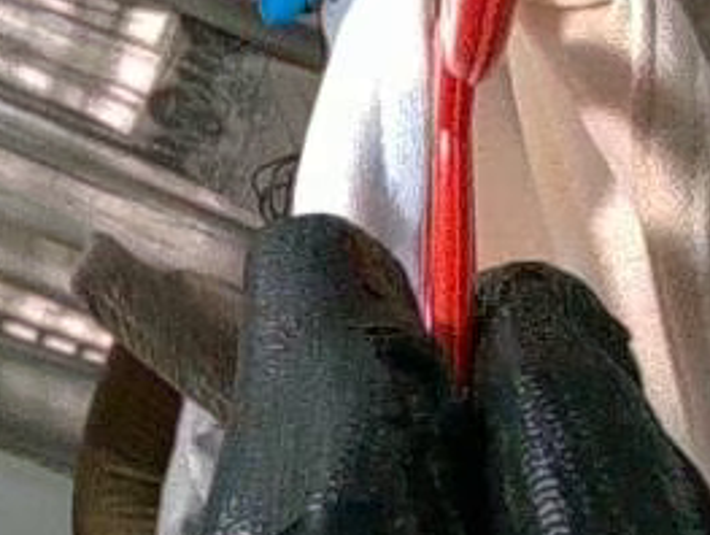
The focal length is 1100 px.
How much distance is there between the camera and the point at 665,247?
0.475 feet

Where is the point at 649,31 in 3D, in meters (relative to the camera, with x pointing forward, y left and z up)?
(0.150, -0.041, 0.033)

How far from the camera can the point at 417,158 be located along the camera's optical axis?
0.121m

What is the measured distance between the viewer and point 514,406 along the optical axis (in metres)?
0.072

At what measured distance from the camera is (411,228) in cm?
12.0

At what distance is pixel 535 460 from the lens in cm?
6.7

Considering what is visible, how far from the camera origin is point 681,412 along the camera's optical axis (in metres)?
0.132

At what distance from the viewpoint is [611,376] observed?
0.245 ft

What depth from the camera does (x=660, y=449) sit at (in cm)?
6.9

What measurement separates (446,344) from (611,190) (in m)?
0.071

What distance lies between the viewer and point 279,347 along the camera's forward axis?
7.5 cm

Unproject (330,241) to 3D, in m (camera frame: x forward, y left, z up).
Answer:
(0.087, 0.002, 0.002)

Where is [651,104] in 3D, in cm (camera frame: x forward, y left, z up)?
(15.1, -4.2, 2.3)
